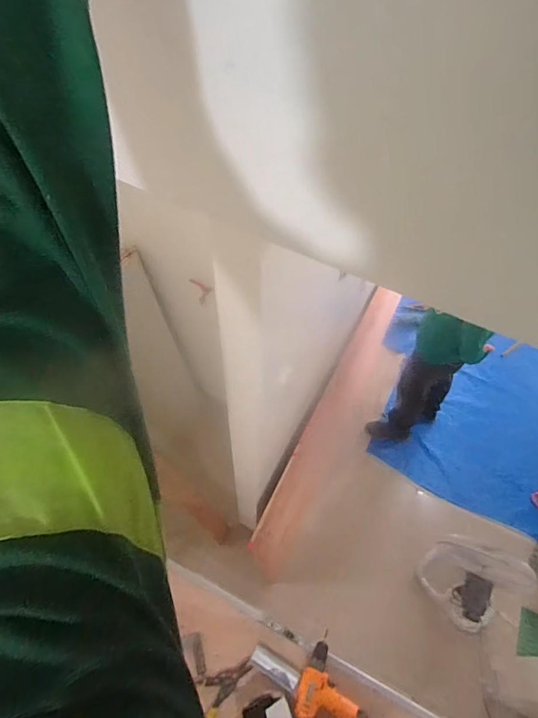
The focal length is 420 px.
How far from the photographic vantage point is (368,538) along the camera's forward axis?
2.297 metres

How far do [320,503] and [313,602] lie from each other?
461 mm

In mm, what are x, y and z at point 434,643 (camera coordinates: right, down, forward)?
(745, 1267, 1932)

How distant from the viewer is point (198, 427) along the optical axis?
7.247 feet

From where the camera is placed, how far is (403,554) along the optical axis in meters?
2.254

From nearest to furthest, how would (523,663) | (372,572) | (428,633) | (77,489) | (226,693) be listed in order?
(77,489)
(226,693)
(523,663)
(428,633)
(372,572)

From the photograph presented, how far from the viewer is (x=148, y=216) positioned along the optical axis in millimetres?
1867

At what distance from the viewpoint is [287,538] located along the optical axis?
7.308ft

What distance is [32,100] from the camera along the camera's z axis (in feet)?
0.586

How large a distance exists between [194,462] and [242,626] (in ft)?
3.095

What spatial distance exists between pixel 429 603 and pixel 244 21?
232.4 centimetres

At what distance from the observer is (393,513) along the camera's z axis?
235.9cm

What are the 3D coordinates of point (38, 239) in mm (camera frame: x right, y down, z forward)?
(-99, -52, 186)

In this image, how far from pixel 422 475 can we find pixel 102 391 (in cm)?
272.0

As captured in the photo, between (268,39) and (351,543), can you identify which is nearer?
(268,39)

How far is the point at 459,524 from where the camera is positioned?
2.551 meters

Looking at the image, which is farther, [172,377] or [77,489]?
[172,377]

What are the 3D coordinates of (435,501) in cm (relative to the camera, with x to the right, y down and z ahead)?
(101.9, 86.6, 259.3)

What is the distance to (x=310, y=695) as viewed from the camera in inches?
47.40

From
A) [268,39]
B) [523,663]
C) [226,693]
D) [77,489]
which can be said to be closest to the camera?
[77,489]

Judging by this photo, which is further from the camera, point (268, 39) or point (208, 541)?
point (208, 541)

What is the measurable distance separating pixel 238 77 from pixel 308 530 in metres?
2.249

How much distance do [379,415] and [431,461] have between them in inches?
16.32
